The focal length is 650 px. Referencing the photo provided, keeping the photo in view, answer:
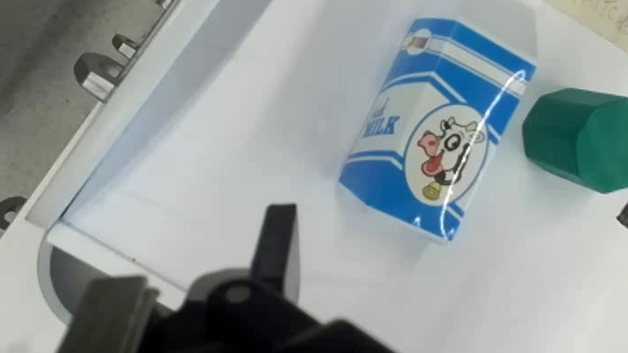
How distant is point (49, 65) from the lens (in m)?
1.049

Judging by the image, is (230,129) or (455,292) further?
(455,292)

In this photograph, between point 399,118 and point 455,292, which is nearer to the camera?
point 399,118

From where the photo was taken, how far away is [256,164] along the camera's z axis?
0.893 feet

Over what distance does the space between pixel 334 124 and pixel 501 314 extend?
0.130 m

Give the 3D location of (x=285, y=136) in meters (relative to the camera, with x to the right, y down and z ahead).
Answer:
(-0.011, -0.017, 0.272)

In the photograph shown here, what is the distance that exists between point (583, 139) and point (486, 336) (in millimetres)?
117

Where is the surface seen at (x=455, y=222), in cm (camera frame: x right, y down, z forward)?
(5.5, 1.8, 24.9)

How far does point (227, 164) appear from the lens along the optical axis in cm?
26.9

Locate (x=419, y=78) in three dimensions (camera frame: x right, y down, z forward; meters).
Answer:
(0.039, -0.037, 0.240)

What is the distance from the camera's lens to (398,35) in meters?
0.271

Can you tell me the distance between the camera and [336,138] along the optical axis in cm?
27.7

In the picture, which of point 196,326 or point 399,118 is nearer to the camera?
point 196,326

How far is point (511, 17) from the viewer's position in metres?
0.278

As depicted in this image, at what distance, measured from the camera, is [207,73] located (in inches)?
10.11

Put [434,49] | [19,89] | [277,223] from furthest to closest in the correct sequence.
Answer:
[19,89] > [434,49] > [277,223]

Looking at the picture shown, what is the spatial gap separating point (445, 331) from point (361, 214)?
0.076 metres

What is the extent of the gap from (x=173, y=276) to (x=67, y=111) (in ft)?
2.882

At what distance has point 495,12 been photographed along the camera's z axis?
0.276m

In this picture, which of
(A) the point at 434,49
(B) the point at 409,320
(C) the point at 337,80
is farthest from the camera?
(B) the point at 409,320

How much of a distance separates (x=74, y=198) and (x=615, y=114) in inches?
8.35

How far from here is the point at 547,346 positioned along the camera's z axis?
0.330m

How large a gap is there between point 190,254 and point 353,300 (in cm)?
7.7
